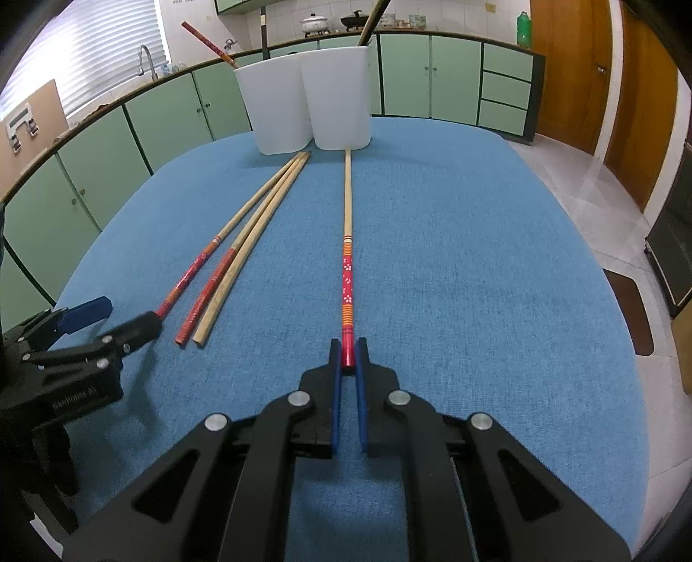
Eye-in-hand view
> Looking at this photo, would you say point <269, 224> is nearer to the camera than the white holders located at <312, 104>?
yes
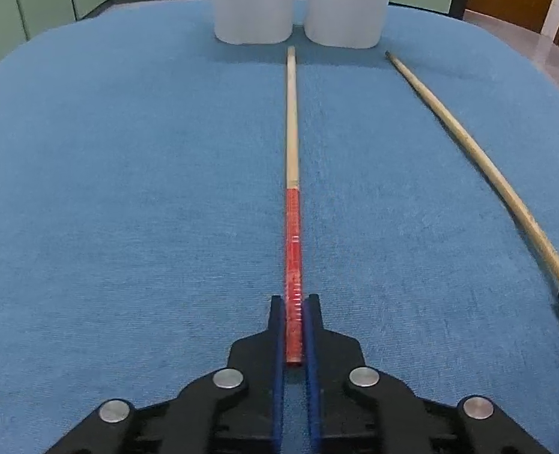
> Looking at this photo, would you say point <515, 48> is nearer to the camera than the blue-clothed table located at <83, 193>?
no
